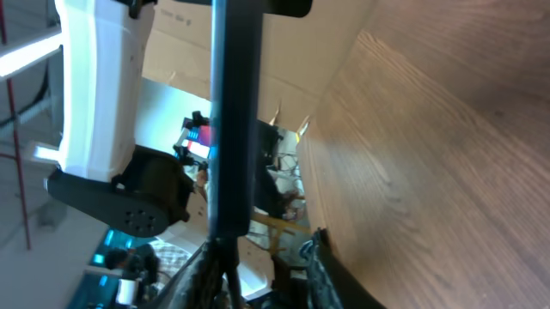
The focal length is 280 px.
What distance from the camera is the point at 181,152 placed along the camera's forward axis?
252.8cm

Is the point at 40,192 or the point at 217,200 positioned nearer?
the point at 217,200

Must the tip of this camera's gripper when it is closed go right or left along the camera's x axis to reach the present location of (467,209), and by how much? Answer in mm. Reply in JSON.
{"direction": "right", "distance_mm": 232}

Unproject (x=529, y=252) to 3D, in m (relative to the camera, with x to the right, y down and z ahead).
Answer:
(0.242, 0.094, 0.261)

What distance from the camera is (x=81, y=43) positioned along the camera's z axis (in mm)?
218

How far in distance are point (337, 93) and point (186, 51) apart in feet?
1.44

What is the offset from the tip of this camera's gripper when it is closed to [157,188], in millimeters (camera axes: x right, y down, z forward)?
(-127, 4, 214)

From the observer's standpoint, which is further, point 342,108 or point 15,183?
point 15,183

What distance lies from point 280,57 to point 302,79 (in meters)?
0.09

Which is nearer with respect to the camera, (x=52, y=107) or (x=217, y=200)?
(x=217, y=200)

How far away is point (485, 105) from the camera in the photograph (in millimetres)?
347

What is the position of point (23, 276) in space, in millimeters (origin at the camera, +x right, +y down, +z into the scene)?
(-3139, 1562, 3490)

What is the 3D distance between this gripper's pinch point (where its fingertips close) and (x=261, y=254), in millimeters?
357

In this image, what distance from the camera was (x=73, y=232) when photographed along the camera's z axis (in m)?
4.04

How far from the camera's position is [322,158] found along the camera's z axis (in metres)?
0.74

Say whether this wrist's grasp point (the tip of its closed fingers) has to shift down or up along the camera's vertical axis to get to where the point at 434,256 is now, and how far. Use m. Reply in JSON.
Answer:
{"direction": "down", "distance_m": 0.096}

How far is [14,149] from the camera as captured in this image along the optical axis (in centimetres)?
324.7

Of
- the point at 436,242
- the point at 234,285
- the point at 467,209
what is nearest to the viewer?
the point at 234,285

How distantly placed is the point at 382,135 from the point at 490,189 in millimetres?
230

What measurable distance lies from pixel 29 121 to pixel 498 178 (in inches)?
165.94

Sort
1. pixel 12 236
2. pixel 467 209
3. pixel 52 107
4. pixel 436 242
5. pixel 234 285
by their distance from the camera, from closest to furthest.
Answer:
pixel 234 285 < pixel 467 209 < pixel 436 242 < pixel 52 107 < pixel 12 236

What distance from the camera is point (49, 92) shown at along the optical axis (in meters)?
3.20

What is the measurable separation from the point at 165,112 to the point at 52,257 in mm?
2490

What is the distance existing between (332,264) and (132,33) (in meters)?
0.24

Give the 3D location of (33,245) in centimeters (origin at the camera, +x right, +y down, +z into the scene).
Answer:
(-320.3, 124.3, 369.3)

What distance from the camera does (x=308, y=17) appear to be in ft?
2.44

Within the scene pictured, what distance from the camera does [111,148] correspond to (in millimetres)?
272
